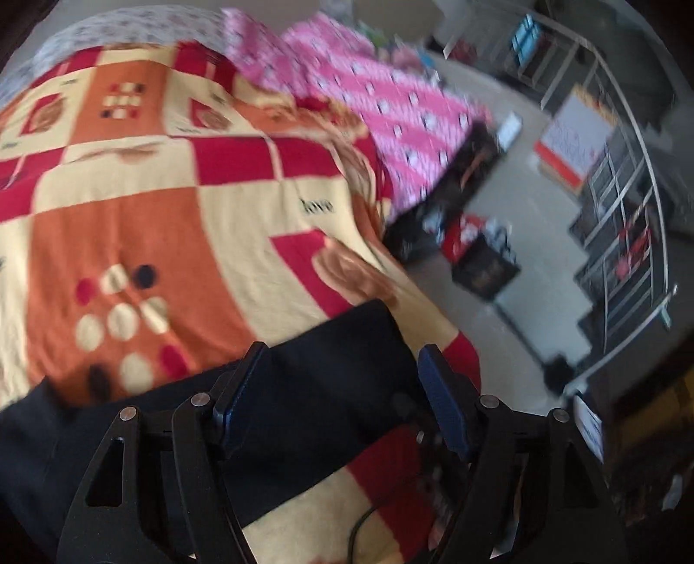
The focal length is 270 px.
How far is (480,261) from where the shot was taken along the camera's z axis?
138.4 centimetres

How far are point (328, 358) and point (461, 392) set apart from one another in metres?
0.159

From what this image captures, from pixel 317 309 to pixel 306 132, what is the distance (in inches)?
21.98

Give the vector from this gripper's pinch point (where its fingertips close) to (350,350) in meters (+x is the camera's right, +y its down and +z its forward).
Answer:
(0.006, 0.026, 0.102)

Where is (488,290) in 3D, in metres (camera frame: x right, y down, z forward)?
(0.904, 0.051, 1.487)

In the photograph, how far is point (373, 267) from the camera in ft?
1.192

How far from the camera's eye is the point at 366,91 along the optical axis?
2.628 feet

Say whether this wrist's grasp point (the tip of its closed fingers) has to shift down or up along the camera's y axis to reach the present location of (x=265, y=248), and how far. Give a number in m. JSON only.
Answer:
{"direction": "up", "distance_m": 0.077}

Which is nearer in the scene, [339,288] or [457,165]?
[339,288]

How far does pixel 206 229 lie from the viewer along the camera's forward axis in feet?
0.969

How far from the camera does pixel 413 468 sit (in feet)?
0.665

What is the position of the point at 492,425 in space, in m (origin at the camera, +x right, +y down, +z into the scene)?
(0.043, 0.042, 0.061)

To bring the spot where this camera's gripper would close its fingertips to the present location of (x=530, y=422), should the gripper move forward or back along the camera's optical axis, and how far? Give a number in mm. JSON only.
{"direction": "back", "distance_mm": 67}

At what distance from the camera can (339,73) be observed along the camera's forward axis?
0.845 m

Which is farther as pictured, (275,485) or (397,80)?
(397,80)

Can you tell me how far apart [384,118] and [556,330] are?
1641mm

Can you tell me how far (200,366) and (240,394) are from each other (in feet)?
0.493

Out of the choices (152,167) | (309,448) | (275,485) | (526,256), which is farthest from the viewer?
(526,256)

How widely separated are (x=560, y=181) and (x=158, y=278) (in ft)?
5.833

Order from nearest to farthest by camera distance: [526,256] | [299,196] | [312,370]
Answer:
[312,370]
[299,196]
[526,256]

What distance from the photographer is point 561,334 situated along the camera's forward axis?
130.4 centimetres

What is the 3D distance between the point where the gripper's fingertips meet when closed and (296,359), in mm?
104

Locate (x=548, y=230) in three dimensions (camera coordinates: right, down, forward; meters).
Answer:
(1.260, -0.320, 1.255)

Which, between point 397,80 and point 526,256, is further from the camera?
point 526,256

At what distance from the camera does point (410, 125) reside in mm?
736

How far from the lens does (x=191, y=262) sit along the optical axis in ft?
0.856

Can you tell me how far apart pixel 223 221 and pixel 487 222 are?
1.612 meters
